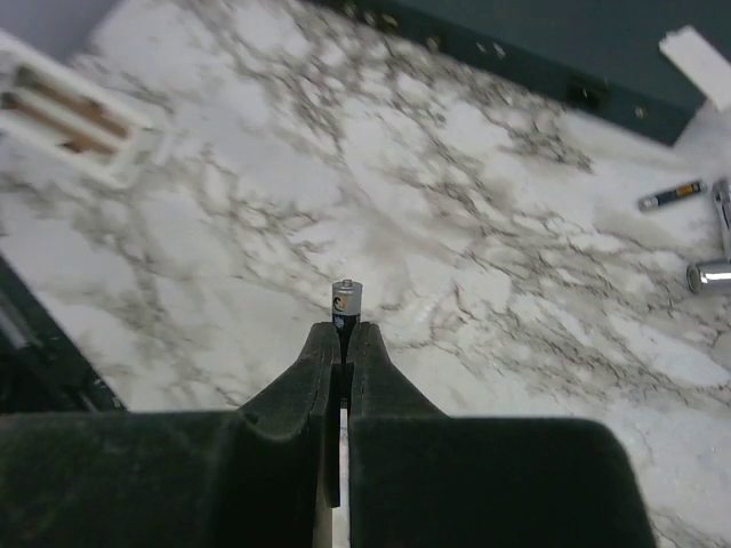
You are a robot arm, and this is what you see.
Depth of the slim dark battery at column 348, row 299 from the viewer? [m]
0.142
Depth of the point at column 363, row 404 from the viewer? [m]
0.081
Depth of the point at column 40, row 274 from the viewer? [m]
0.438
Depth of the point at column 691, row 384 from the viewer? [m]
0.280
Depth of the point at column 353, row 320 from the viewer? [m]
0.140
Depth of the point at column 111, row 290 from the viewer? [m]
0.411
